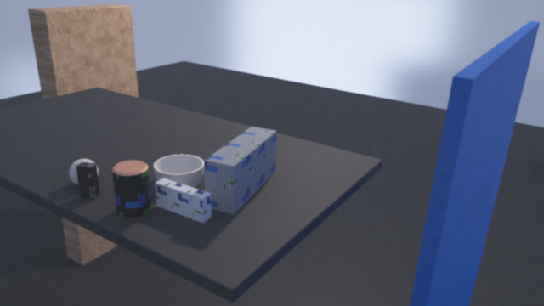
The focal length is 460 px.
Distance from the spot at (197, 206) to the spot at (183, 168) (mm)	251
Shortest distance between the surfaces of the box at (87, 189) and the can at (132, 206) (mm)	78
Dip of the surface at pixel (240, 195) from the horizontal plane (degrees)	90
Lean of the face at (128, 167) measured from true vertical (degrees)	90
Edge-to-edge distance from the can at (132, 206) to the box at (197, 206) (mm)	14
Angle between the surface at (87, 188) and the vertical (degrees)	0
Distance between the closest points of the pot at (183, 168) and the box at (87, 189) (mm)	131
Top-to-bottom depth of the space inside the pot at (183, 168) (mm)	48
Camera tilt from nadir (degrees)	68
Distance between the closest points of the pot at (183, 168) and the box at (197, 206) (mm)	41
